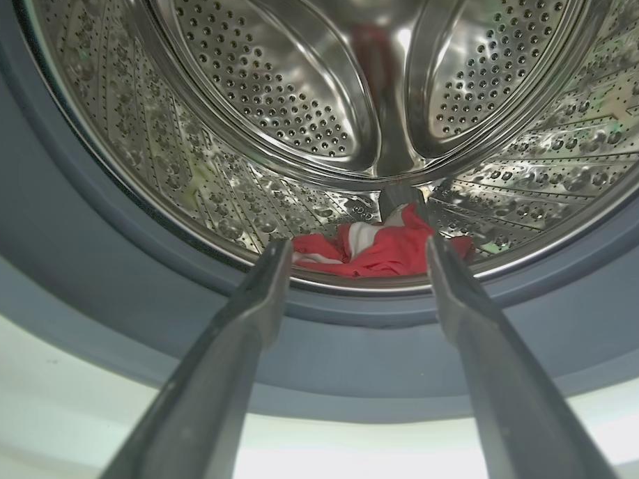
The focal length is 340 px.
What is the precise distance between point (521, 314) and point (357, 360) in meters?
0.107

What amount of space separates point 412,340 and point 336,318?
0.053 m

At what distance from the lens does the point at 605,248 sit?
0.611 feet

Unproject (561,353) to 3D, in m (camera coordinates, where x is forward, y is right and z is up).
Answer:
(0.172, 0.132, -0.063)

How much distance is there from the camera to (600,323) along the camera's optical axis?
0.550ft

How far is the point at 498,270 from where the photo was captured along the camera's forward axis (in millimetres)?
219

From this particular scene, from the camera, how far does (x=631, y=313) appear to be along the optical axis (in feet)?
0.517

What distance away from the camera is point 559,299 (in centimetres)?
19.4

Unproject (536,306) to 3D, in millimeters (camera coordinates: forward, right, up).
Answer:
(200, 136, -43)

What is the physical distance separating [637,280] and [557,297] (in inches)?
1.73

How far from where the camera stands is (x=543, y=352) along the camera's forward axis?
0.178 m

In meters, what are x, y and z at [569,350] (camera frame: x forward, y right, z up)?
(0.171, 0.136, -0.061)

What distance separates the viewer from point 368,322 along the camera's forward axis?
0.774ft

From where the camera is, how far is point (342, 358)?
0.208 meters

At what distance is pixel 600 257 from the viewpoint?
7.39 inches

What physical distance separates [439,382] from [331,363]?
6.3 cm
